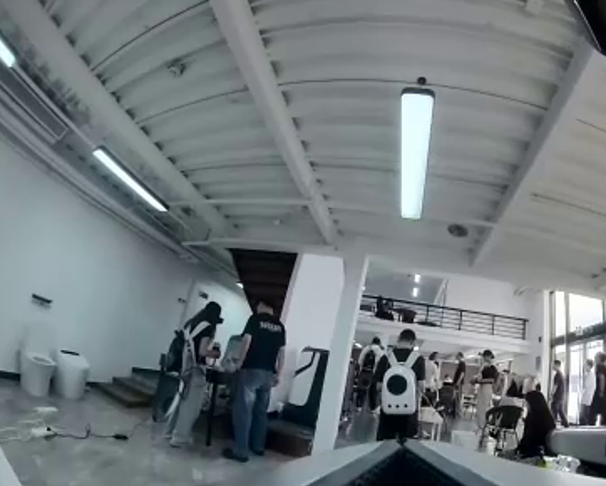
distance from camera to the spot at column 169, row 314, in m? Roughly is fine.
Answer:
about 4.7 m
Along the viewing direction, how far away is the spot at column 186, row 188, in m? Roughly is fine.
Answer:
about 3.3 m
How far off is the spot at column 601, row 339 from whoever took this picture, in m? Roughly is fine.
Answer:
about 2.5 m
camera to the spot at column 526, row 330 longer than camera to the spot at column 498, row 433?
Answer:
yes
